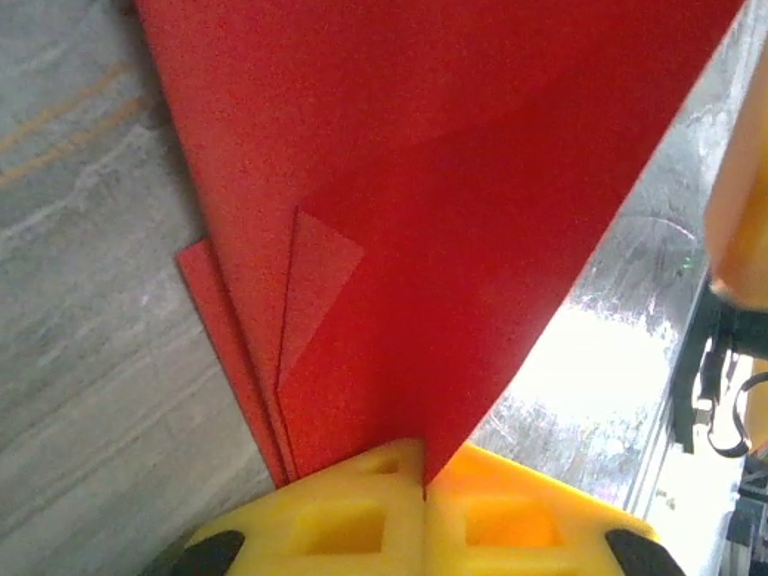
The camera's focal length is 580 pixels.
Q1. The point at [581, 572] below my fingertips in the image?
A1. yes

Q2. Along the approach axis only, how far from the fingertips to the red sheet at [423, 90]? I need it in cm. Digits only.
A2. 0.9

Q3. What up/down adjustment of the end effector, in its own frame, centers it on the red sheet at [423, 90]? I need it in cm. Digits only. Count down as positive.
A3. -5.8

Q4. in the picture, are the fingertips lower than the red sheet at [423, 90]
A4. yes

